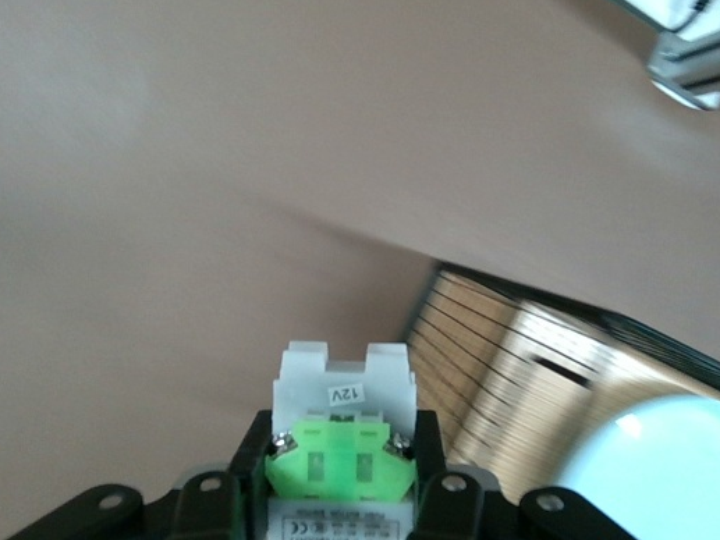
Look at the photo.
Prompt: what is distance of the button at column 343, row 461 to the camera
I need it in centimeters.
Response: Its depth is about 13.4 centimeters.

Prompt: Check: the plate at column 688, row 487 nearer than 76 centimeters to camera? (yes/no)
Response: yes

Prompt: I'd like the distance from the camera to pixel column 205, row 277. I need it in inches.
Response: Its depth is about 17.5 inches.

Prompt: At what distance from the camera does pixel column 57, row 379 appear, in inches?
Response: I'd estimate 17.1 inches.

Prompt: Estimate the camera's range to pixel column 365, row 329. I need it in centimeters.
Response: It's about 47.3 centimeters away.

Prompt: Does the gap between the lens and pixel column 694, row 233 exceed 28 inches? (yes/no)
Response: no

